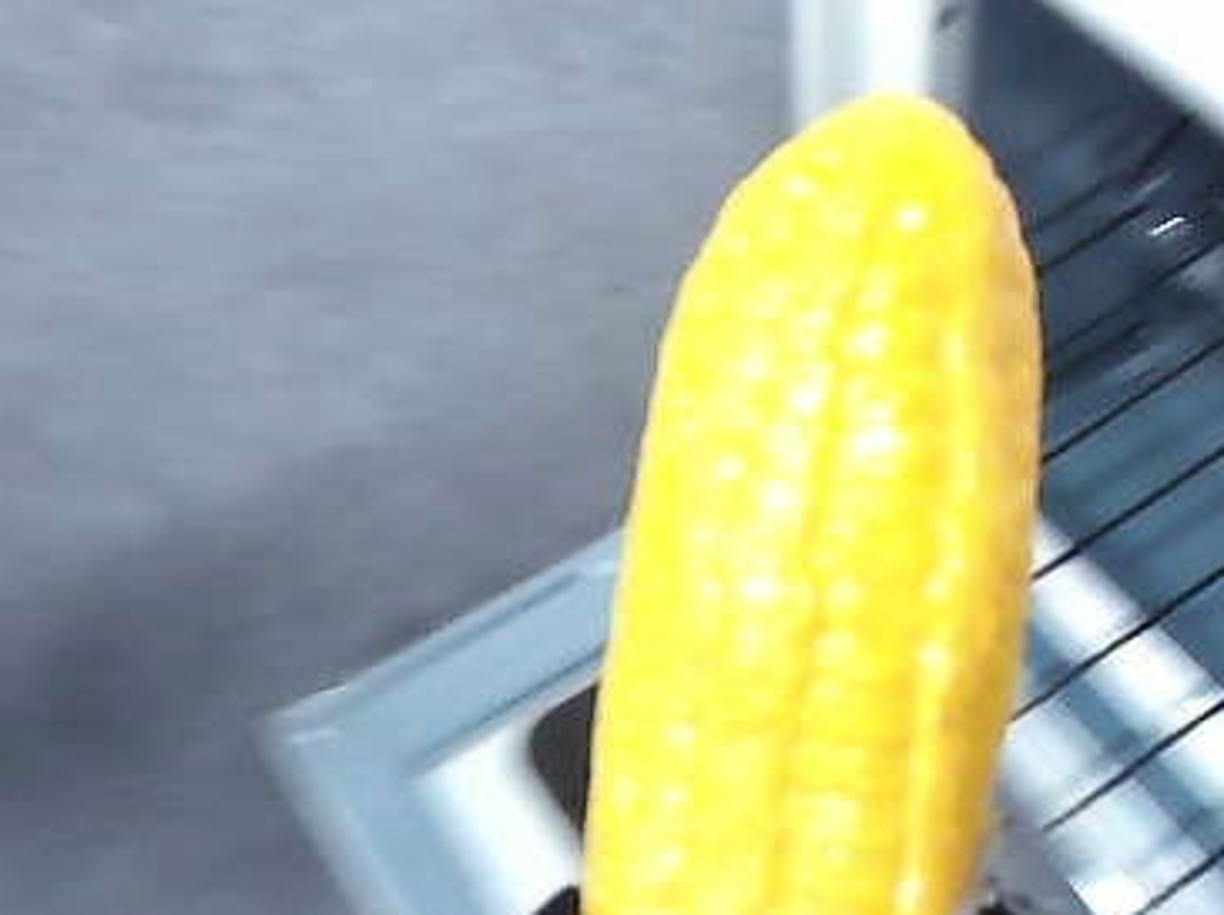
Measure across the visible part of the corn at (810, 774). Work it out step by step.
Actual size ~ 3.1 cm
Opposite edges: (593, 763), (988, 784)
Size in pixels = sqrt((988 - 593)**2 + (784 - 763)**2) = 396 px
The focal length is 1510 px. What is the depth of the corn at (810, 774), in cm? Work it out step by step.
Depth = focal length * actual size / size in pixels = 1510 * 3.1 / 396 = 11.8 cm
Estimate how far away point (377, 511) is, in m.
0.430
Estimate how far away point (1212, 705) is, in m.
0.372
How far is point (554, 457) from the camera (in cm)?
43.9
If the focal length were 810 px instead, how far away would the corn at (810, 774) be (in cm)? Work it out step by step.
Depth = focal length * actual size / size in pixels = 810 * 3.1 / 396 = 6.3 cm
